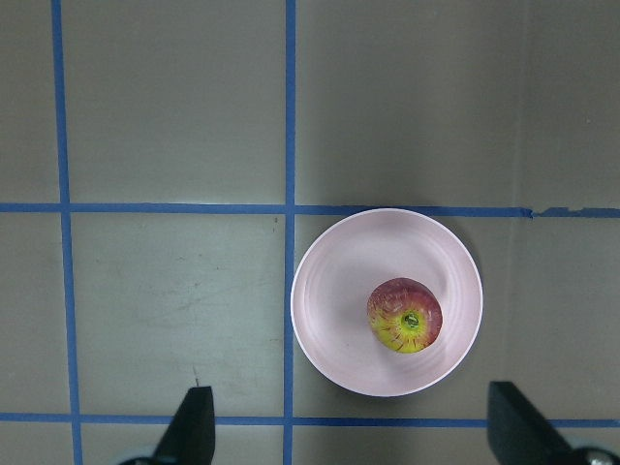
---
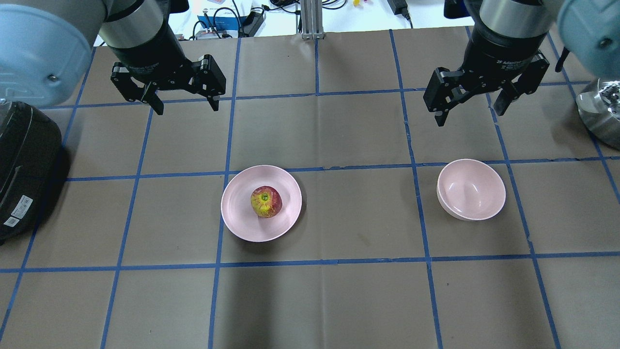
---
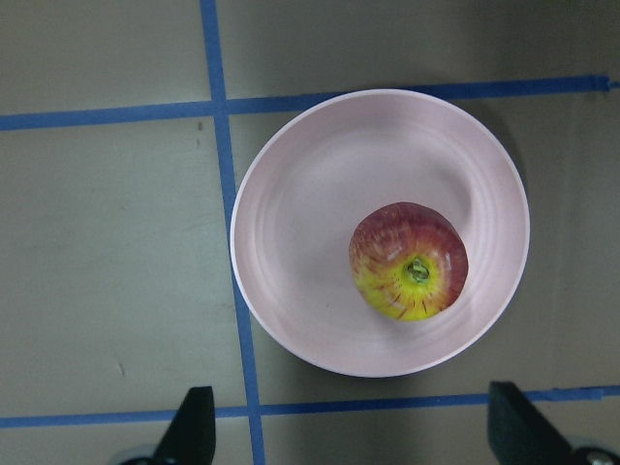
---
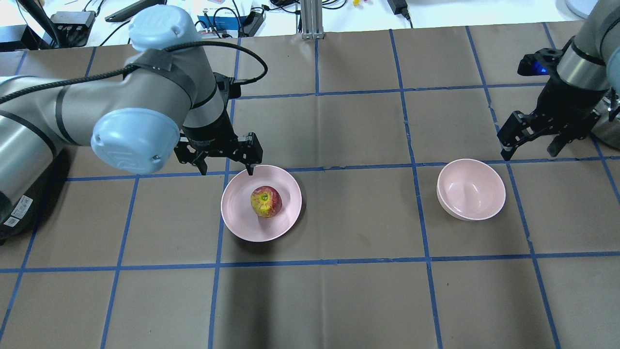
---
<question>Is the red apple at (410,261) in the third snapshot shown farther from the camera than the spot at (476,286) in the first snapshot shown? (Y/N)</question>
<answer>N</answer>
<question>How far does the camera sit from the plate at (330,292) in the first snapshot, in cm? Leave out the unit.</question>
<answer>48.5</answer>
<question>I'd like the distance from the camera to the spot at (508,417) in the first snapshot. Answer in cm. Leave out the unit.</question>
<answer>13.1</answer>
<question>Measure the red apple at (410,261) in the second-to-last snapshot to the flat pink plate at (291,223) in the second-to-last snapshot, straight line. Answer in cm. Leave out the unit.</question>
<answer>9.6</answer>
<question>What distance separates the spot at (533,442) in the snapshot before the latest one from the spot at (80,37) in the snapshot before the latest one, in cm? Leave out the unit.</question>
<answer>32.5</answer>
